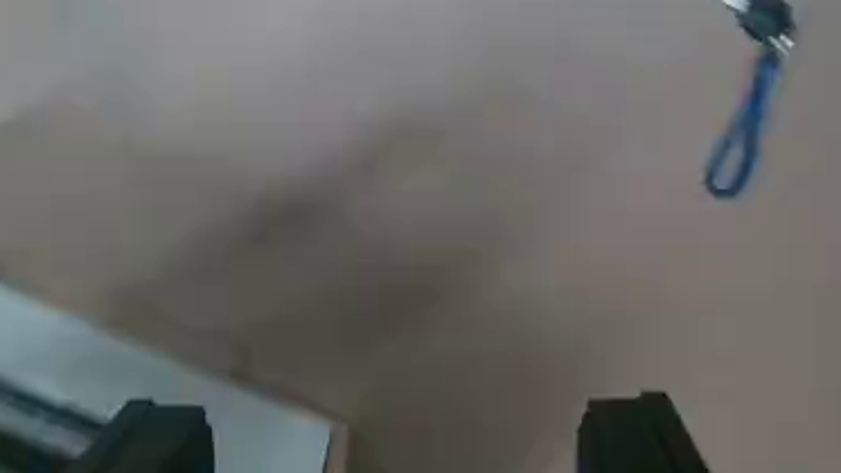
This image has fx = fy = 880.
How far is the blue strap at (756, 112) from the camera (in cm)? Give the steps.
Actual size ≈ 9.4 cm
Edge pixels: (715, 196), (781, 63)
Apparent size = √((781 − 715)² + (196 − 63)²) = 148 px
Depth = focal length × actual size ÷ apparent size = 880 × 9.4 ÷ 148 = 55.9 cm
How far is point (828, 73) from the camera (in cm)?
54.7
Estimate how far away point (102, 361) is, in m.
0.521
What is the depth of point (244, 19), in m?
0.525
